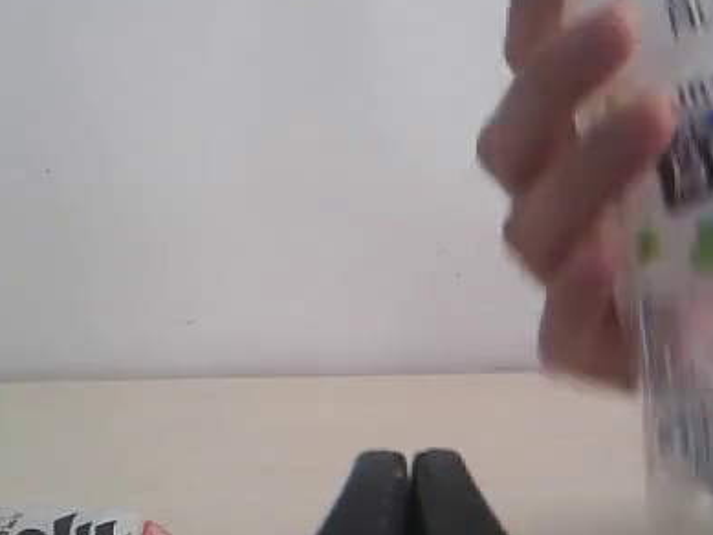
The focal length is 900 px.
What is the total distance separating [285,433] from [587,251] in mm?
452

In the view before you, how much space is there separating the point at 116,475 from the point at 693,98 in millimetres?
484

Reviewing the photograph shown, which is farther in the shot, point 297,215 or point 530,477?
point 297,215

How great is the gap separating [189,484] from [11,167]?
25.3cm

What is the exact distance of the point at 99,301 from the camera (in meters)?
0.680

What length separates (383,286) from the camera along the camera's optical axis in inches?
26.43

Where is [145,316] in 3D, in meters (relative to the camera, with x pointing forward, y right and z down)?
(0.685, -0.157, 0.036)

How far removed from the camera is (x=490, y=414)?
628 mm

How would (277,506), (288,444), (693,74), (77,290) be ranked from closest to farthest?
(693,74) → (277,506) → (288,444) → (77,290)

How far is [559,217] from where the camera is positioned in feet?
0.614

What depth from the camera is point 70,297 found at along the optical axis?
67.9 centimetres

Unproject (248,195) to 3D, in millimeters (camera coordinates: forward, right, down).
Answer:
(641, -76, -51)

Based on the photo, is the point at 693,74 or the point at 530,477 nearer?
the point at 693,74

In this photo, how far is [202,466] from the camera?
578 millimetres

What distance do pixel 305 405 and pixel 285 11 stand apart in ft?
0.891

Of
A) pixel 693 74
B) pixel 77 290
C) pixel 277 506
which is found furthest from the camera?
pixel 77 290

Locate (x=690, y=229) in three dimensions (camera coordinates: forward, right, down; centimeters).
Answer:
(16.5, 6.2, -0.7)

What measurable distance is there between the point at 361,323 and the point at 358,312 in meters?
0.010

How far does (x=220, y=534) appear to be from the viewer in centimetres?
51.2

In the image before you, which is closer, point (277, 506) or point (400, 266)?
point (277, 506)

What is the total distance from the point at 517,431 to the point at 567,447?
0.120ft

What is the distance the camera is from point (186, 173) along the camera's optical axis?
0.635 m

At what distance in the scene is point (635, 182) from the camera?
17.4 cm
